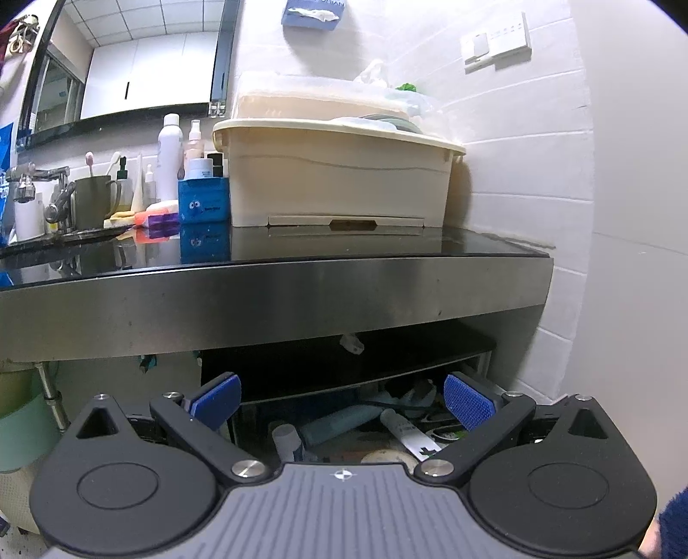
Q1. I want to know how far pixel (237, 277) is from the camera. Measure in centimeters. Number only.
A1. 24.4

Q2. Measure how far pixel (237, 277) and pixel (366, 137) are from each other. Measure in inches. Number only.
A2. 12.8

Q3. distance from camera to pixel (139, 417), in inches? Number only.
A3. 3.1

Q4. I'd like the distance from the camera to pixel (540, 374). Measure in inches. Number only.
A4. 17.0

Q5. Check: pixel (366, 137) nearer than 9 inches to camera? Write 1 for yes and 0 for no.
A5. 0

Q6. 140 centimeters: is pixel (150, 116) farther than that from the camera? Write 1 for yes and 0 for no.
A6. 0

